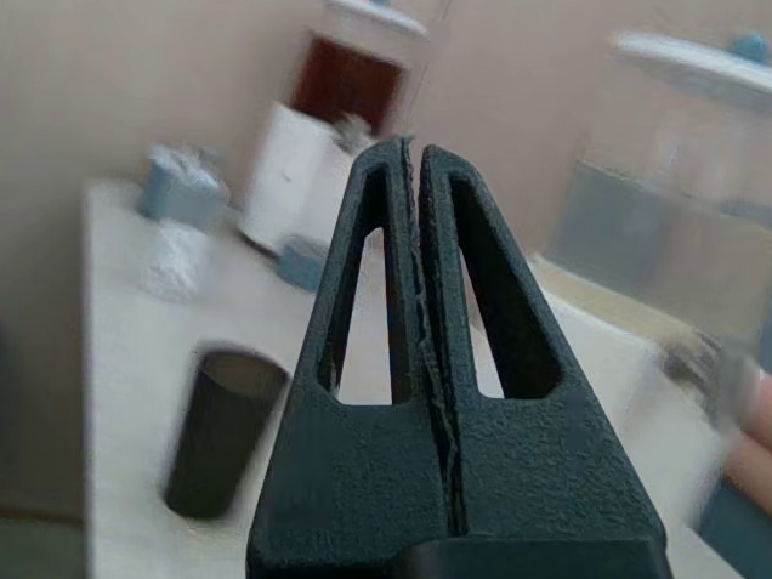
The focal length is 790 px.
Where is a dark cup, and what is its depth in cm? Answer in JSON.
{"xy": [238, 380], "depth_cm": 62.9}
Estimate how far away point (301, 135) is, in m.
1.399
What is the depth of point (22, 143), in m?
1.595
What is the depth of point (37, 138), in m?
1.599
